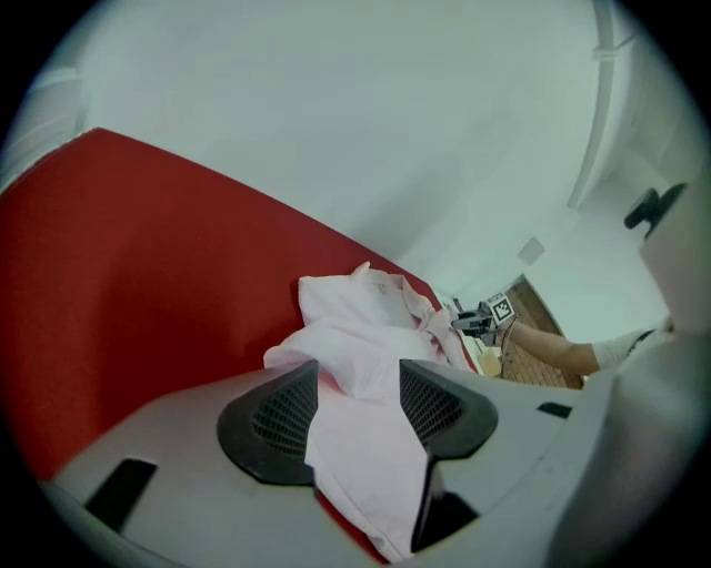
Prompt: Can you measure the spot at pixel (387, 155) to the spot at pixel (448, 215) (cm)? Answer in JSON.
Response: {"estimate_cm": 31.6}

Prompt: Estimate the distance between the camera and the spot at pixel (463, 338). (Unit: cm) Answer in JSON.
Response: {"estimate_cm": 75.1}

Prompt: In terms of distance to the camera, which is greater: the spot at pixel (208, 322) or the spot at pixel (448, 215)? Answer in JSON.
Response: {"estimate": "spot at pixel (448, 215)"}

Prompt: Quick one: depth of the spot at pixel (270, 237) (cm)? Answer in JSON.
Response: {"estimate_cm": 21.9}

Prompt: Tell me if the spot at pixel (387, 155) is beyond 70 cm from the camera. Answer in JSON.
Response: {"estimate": false}

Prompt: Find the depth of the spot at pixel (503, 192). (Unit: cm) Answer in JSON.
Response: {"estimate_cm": 47.9}

